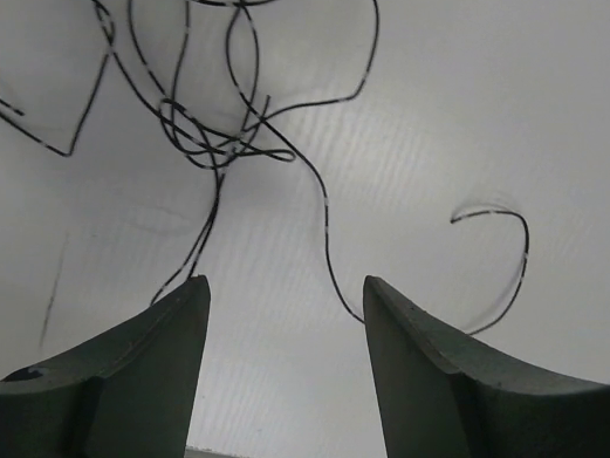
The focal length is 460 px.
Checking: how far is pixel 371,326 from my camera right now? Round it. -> 0.14 m
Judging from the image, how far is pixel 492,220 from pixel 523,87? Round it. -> 0.06 m
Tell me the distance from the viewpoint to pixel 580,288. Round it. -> 0.26 m
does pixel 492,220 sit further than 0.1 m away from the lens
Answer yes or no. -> yes
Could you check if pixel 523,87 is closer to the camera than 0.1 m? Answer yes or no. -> no
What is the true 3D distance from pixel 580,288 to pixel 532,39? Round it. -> 0.14 m
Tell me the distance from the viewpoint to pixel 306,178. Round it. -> 0.21 m
